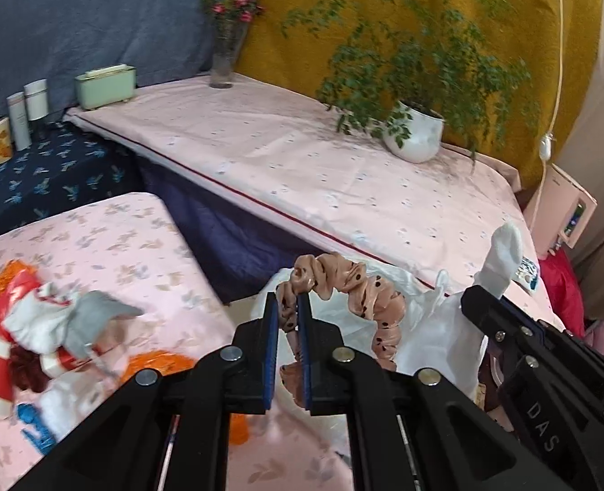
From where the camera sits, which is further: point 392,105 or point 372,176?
point 392,105

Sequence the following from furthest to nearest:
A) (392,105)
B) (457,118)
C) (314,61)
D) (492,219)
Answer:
(314,61) → (392,105) → (492,219) → (457,118)

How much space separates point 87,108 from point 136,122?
28.3cm

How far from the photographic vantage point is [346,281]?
12.9cm

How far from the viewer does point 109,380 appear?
0.673 ft

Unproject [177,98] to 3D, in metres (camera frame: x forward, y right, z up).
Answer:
(0.748, -0.403, 0.477)

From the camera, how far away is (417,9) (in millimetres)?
436

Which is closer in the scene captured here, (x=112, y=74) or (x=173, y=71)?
(x=112, y=74)

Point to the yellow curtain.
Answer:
(444, 2)

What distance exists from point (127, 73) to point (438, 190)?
943 millimetres

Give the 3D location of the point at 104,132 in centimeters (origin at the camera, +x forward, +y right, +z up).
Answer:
(54.0, -51.0, 28.5)

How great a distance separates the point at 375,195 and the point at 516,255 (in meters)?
0.399

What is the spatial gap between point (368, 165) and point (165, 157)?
431 millimetres

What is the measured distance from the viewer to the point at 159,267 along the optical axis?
1.055ft

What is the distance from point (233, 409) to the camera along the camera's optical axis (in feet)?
0.223

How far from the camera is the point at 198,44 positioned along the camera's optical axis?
2.903ft

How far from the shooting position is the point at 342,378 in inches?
2.89

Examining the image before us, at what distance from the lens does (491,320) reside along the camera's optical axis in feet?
0.360
